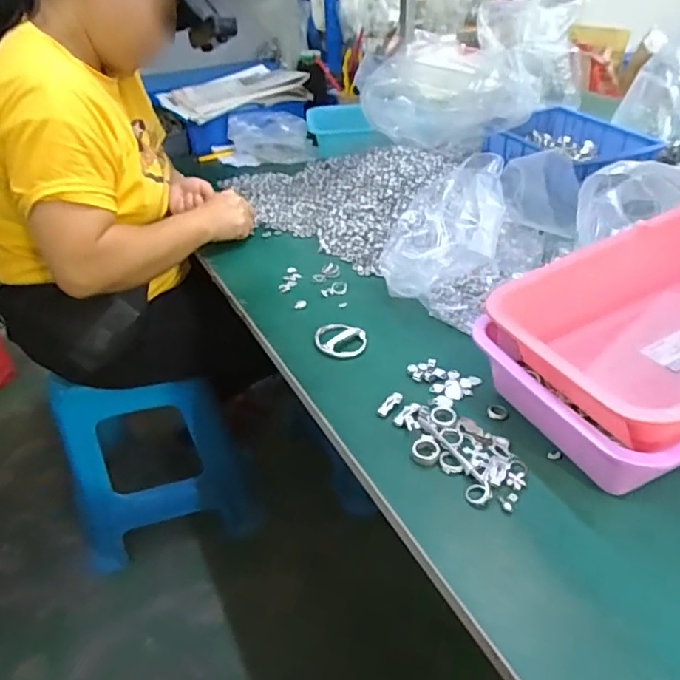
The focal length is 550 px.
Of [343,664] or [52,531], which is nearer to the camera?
[343,664]

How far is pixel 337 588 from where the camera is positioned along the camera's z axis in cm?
121.0

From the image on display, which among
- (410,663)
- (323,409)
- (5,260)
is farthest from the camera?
(410,663)

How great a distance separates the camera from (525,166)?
0.786 meters

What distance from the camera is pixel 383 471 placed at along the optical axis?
1.669 feet

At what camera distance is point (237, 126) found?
3.991 ft

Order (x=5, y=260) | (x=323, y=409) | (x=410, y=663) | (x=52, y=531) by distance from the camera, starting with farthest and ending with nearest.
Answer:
1. (x=52, y=531)
2. (x=410, y=663)
3. (x=5, y=260)
4. (x=323, y=409)

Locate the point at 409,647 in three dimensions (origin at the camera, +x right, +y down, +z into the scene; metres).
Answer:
(0.144, 0.632, 1.140)

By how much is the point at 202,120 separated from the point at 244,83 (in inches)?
7.61

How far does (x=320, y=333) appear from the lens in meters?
0.680

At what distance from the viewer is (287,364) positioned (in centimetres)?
64.5

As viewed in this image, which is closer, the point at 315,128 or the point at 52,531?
the point at 315,128

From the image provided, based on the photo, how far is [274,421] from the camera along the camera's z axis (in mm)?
1273

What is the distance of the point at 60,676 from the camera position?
1.043m

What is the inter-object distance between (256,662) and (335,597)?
204 millimetres

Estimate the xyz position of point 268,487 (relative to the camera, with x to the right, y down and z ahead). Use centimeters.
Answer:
(-16.2, 33.4, 125.6)

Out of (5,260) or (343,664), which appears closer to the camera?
(5,260)

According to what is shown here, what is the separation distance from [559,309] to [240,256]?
1.596ft

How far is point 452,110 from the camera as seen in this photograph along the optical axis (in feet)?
3.587

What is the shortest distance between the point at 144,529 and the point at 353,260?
0.782 metres

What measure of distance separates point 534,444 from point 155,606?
94.7 cm

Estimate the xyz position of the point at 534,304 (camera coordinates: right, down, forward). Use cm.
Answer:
(20.0, -3.6, 57.0)

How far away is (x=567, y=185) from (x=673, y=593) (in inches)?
20.38
